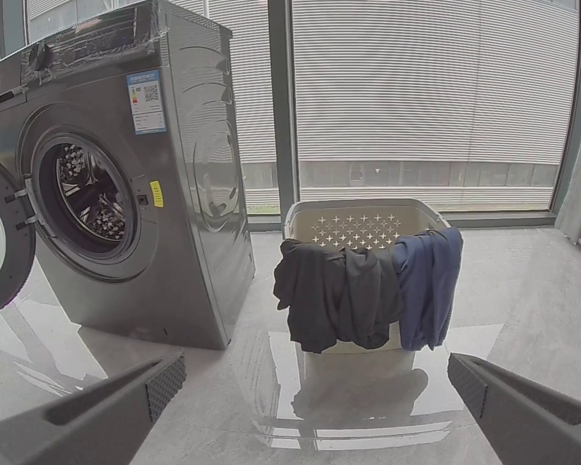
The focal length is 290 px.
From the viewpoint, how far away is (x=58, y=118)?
1.606ft

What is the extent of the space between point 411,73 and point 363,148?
0.389 meters

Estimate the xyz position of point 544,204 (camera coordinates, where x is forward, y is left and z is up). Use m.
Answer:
(1.253, -1.428, 0.136)

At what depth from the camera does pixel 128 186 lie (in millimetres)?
551

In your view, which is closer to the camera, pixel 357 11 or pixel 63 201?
pixel 63 201

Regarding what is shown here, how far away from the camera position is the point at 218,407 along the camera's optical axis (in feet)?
2.051

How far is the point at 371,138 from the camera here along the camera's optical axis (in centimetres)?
119.4

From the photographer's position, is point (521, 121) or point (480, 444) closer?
point (480, 444)

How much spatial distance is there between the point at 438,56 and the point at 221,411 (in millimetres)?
1452

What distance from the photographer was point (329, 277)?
1.813 feet

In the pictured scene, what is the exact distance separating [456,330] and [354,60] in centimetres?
107.0

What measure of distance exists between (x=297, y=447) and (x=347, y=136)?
113.4cm

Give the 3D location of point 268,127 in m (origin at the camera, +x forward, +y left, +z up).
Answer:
(1.190, 0.097, 0.455)

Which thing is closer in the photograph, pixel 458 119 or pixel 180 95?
pixel 180 95

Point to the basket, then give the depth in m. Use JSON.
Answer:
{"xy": [364, 226], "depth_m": 0.805}

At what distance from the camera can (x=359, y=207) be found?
781 mm

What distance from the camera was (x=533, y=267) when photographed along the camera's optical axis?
0.944 metres

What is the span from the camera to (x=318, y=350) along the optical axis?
0.627 m
